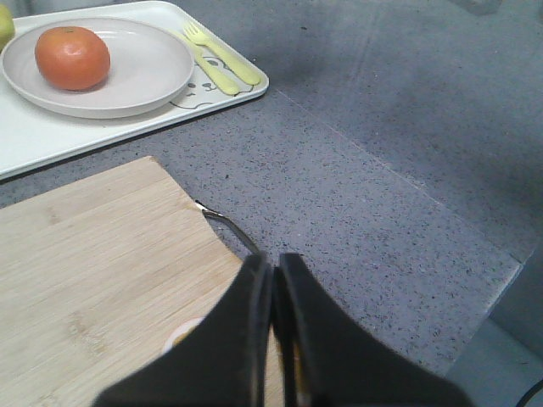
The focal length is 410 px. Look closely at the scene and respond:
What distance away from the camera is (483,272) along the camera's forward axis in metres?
0.37

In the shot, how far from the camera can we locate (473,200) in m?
0.44

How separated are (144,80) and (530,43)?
0.72 meters

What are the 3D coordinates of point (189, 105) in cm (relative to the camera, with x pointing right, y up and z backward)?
(-9.4, 9.0, -47.3)

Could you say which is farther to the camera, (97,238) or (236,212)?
(236,212)

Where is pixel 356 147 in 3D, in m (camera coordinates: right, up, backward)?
(0.096, 0.042, -0.471)

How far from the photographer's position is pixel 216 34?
615 mm

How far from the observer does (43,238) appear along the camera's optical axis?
1.003ft

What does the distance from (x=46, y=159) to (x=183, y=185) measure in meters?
0.12

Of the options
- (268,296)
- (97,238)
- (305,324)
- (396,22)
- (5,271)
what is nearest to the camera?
(305,324)

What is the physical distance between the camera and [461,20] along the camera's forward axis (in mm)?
818

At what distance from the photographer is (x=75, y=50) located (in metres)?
0.42

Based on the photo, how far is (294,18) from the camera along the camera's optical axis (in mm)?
703

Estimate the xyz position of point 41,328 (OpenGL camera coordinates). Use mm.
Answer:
(-144, -89, -261)

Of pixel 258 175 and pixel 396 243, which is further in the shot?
pixel 258 175

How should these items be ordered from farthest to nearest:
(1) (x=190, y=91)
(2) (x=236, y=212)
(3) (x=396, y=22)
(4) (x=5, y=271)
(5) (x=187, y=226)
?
1. (3) (x=396, y=22)
2. (1) (x=190, y=91)
3. (2) (x=236, y=212)
4. (5) (x=187, y=226)
5. (4) (x=5, y=271)

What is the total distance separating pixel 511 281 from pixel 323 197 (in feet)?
0.59

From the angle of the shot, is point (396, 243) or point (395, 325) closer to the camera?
point (395, 325)

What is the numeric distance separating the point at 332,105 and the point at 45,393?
1.367 feet

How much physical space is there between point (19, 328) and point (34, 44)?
35.4 centimetres

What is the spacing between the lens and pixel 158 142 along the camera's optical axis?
42.5 centimetres

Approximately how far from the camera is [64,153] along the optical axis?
1.220 feet

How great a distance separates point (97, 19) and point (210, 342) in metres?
0.55
